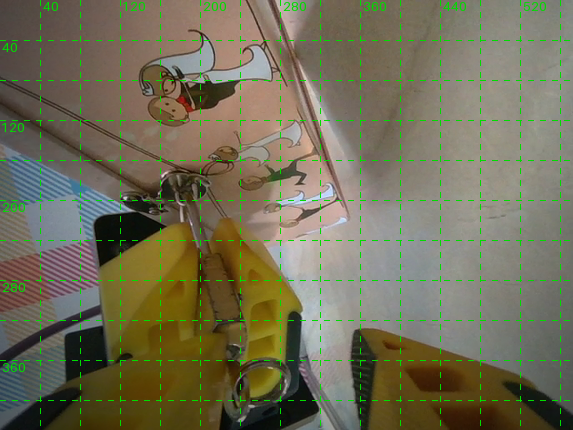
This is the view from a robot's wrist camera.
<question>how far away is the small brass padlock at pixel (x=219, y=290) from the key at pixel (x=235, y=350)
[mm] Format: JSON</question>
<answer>{"estimate_mm": 18}</answer>
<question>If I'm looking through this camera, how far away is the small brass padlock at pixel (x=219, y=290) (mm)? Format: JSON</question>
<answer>{"estimate_mm": 98}</answer>
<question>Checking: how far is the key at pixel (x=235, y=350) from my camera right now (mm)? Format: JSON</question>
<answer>{"estimate_mm": 100}</answer>
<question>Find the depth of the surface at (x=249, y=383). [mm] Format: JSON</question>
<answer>{"estimate_mm": 116}</answer>
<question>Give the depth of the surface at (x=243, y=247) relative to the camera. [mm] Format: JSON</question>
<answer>{"estimate_mm": 106}</answer>
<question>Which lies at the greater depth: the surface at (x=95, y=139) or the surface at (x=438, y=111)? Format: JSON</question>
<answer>{"estimate": "surface at (x=438, y=111)"}</answer>
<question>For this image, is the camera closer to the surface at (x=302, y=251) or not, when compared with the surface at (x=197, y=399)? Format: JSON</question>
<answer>{"estimate": false}</answer>
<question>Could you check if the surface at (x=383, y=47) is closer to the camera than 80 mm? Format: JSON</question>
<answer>{"estimate": false}</answer>
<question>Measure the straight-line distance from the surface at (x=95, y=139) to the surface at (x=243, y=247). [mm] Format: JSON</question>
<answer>{"estimate_mm": 61}</answer>
